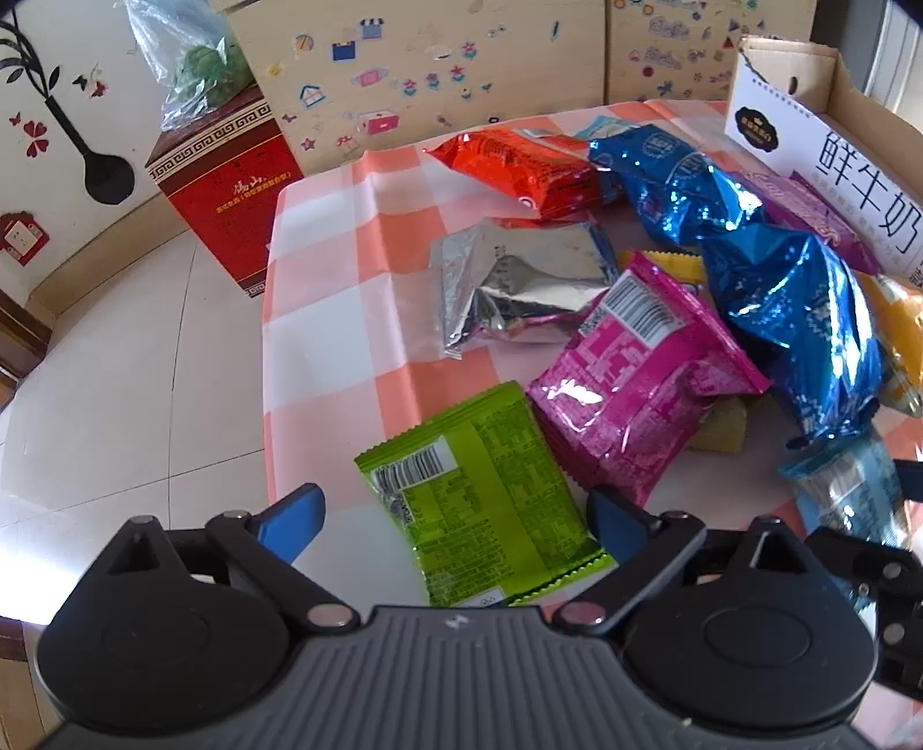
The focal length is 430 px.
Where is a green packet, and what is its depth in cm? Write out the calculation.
Pixel: (485, 502)
Endpoints: (410, 548), (561, 470)
Apparent span = sqrt((561 - 410)^2 + (548 - 470)^2) = 170 px
Actual span ≈ 5.9 cm
Depth = focal length * actual span / apparent span = 430 * 5.9 / 170 = 14.9 cm
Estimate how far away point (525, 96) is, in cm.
28.6
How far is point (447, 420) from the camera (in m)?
0.163
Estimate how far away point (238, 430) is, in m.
0.531
